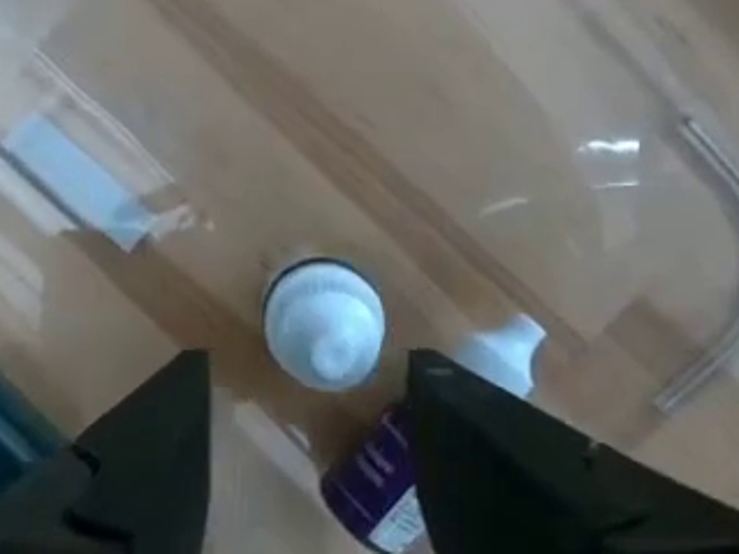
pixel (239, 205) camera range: 14 centimeters
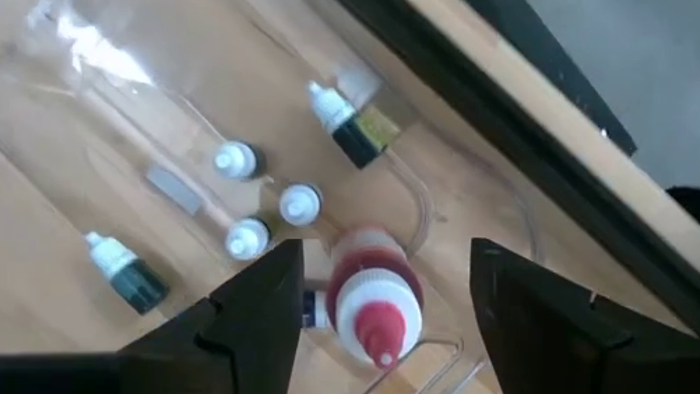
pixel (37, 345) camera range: 25 centimeters
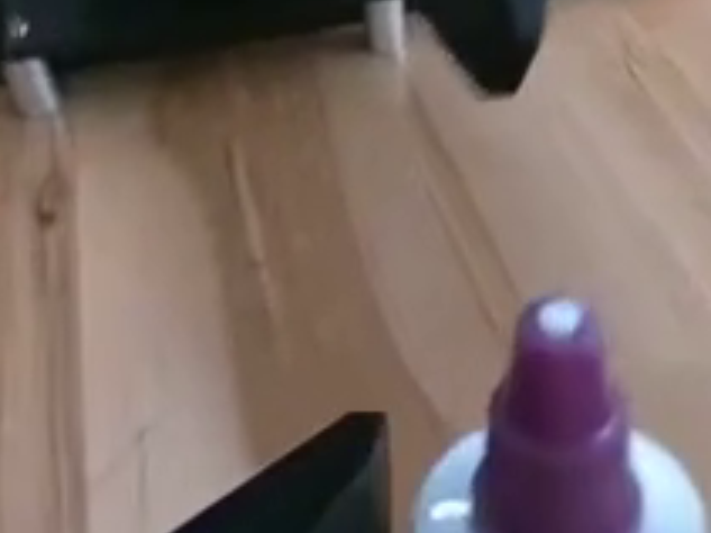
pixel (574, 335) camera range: 8 centimeters
